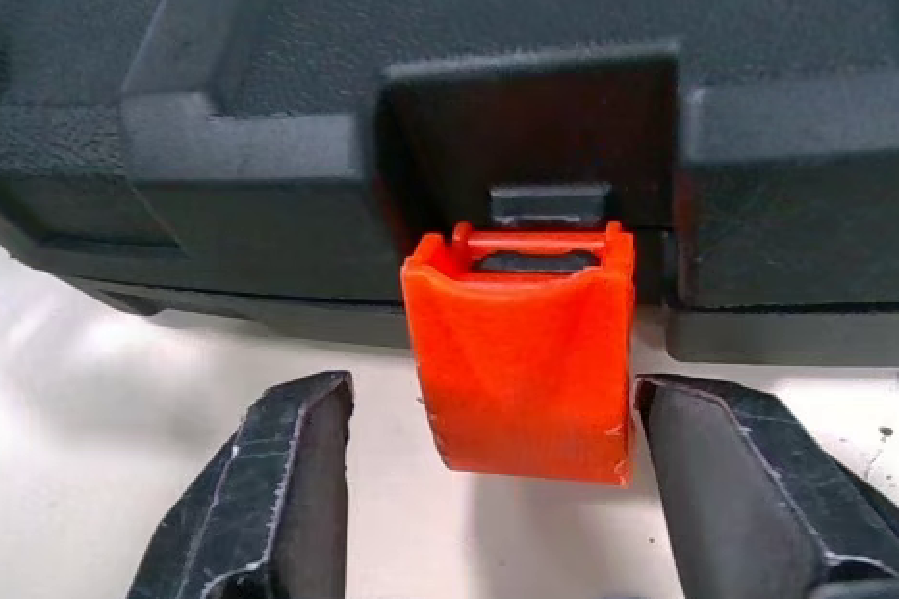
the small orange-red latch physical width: 26 mm
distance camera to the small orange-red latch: 90 mm
